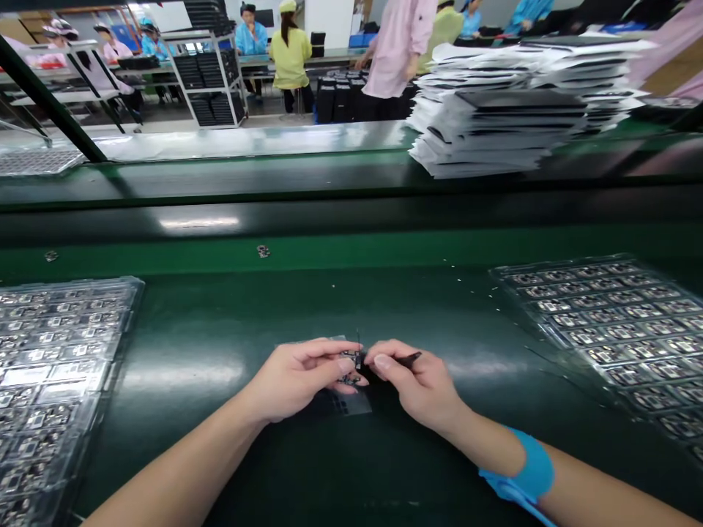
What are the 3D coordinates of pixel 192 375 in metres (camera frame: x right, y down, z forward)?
(-0.214, 0.206, 0.273)

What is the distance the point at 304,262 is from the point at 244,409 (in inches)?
12.52

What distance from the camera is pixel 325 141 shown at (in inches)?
105.89

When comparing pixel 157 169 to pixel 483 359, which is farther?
pixel 157 169

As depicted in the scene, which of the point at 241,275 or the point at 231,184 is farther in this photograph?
the point at 231,184

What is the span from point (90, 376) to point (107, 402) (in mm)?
50

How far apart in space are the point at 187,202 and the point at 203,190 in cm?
6.8

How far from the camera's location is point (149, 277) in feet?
1.192

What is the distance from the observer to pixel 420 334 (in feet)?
1.289

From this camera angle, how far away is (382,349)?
26.3 centimetres

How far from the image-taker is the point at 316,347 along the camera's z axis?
0.246 m

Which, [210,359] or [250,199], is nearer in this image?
[210,359]

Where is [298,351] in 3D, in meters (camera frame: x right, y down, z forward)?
(-0.056, 0.122, 0.237)

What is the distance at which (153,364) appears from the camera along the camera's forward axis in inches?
10.73

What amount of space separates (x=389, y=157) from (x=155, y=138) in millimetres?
961

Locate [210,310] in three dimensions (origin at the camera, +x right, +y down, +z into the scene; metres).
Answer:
(-0.233, 0.106, 0.344)

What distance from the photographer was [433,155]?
0.728m

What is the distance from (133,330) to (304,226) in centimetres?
42.9

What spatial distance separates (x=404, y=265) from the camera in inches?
19.38

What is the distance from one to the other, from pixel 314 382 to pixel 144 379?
0.849 ft

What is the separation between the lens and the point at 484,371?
1.213 ft
